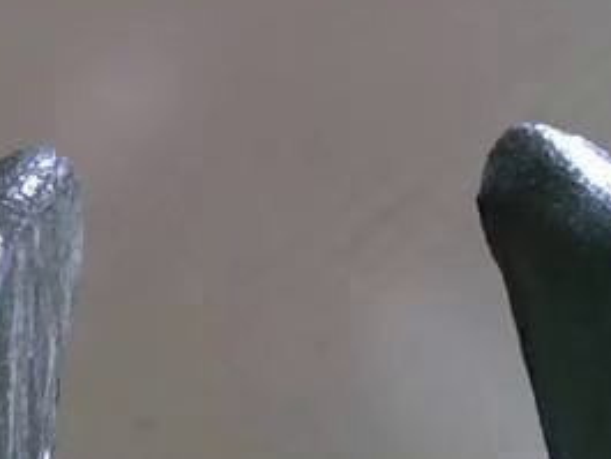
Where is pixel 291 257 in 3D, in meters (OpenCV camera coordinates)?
(-0.004, 0.006, 0.230)

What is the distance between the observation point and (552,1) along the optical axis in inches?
8.10

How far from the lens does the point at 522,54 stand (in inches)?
8.28

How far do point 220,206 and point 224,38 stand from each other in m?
0.041

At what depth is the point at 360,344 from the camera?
0.238 metres

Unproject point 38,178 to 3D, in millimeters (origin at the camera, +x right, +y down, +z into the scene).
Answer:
(-26, -5, 88)

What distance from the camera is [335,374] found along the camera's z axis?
242mm

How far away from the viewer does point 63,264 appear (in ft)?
0.307

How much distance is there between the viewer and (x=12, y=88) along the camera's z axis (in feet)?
0.701

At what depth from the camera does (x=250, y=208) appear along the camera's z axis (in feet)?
0.739

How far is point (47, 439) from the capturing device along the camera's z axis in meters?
0.087

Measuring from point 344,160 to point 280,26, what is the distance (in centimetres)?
3.5

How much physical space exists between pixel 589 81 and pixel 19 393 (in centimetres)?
16.9

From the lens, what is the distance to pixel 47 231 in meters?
0.085

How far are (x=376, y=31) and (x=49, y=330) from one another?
0.139m

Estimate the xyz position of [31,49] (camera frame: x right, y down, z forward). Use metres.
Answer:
(-0.064, -0.042, 0.210)

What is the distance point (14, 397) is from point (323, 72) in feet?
0.491

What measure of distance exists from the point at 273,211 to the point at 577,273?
14.8 cm
